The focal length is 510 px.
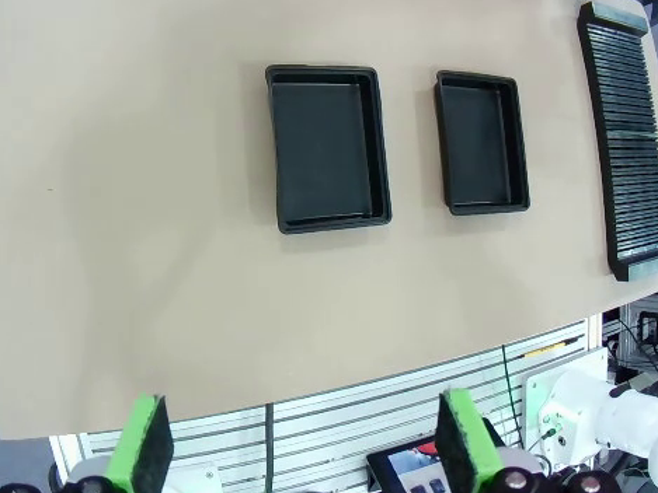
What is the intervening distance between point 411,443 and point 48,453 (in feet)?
3.554

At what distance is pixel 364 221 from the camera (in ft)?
1.909

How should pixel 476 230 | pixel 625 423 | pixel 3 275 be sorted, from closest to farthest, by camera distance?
pixel 3 275 → pixel 476 230 → pixel 625 423

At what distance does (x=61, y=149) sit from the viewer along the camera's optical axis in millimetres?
484

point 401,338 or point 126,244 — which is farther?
point 401,338

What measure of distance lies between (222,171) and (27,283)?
25.2cm

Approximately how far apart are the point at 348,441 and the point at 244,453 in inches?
6.70

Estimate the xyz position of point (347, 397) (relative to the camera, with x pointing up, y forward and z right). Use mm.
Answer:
(-235, 766, 30)

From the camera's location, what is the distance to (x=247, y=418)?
0.709m

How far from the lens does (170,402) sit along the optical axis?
53.7 centimetres

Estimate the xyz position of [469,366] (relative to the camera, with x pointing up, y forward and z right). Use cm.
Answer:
(-20.8, 84.3, 24.6)

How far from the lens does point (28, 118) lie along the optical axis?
46.9cm

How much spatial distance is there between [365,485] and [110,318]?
52.3 centimetres

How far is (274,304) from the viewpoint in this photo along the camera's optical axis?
57.8cm

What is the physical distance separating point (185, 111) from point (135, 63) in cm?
8.1

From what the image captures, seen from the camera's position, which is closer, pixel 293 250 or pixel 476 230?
pixel 293 250

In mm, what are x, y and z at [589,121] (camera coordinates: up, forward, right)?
(212, 761, 445)

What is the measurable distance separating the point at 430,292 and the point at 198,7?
459 millimetres

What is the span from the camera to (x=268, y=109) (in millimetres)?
567

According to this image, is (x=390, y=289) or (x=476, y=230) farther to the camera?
(x=476, y=230)

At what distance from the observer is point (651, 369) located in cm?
178.5

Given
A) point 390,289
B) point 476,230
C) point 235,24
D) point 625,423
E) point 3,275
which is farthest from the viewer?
point 625,423

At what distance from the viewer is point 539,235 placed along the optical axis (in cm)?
72.1
